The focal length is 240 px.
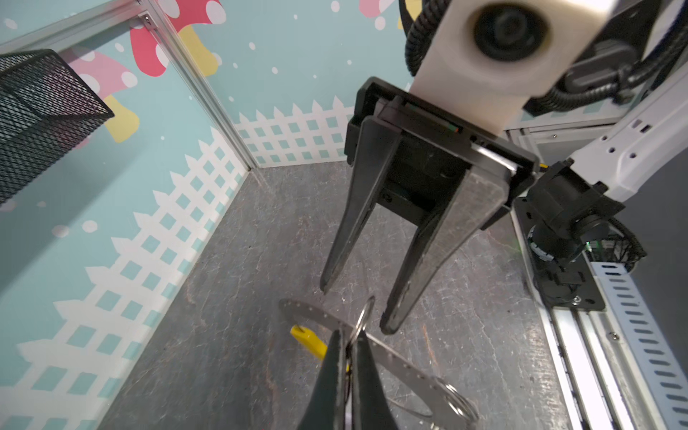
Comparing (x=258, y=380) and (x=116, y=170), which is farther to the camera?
(x=116, y=170)

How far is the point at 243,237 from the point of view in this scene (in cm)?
60.6

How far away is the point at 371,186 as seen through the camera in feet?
0.376

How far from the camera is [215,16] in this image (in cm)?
52.9

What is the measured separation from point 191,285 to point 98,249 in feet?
0.579

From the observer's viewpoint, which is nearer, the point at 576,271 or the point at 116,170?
the point at 576,271

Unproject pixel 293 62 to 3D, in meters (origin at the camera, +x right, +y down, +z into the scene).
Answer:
(-0.131, -0.324, 0.571)

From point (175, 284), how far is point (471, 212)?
70.3 cm

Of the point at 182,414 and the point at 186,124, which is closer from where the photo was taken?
the point at 182,414

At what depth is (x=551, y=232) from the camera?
0.359 meters

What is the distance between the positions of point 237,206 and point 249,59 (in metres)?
0.359

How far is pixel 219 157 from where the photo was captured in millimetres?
724

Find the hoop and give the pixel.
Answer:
(395, 357)

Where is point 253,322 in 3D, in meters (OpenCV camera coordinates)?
(-0.182, 0.205, 0.459)

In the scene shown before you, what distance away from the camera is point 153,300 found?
0.542 m

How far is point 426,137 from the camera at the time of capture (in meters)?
0.120

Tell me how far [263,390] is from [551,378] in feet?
1.336

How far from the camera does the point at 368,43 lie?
51.6cm
